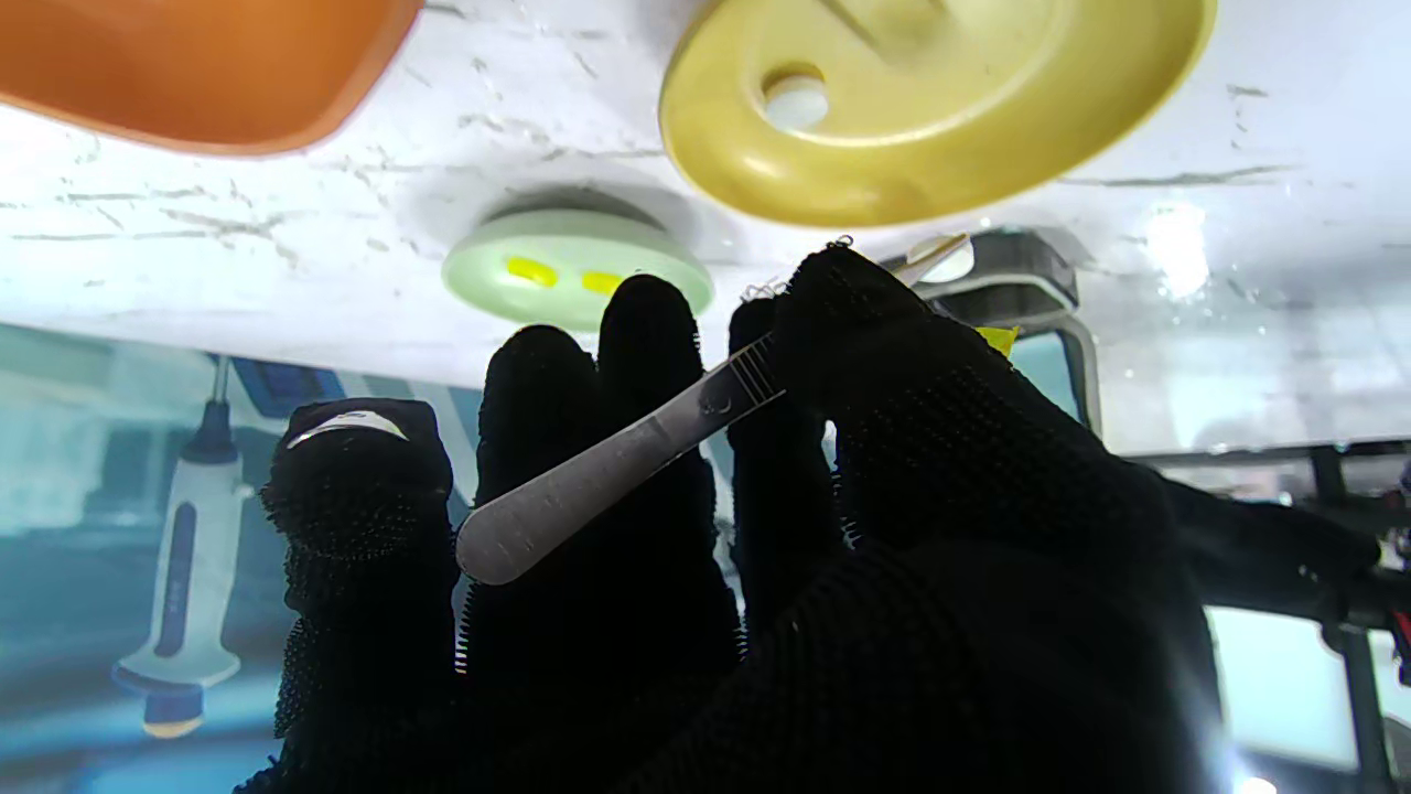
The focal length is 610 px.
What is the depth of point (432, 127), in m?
0.16
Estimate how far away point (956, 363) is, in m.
0.07
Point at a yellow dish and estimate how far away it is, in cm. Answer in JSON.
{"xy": [943, 100], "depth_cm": 14.1}
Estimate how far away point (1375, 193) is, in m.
0.18
